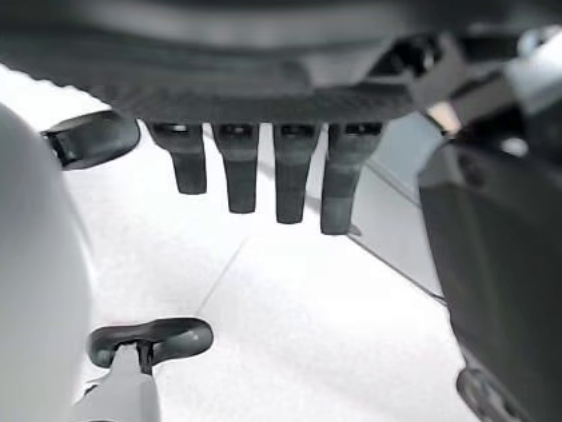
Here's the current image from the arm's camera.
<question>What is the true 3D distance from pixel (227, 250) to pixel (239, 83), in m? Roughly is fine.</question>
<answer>It's about 0.60 meters.</answer>
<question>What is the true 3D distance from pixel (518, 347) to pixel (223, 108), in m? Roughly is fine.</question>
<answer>It's about 0.07 meters.</answer>
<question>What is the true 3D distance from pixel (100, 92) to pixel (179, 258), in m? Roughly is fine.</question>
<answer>It's about 0.58 meters.</answer>
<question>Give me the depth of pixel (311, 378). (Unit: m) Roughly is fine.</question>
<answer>That's 0.69 meters.</answer>
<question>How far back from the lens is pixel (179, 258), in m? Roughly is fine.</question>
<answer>Roughly 0.62 meters from the viewpoint.</answer>
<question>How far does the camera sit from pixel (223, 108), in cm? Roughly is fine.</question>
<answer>Depth: 8 centimeters.</answer>
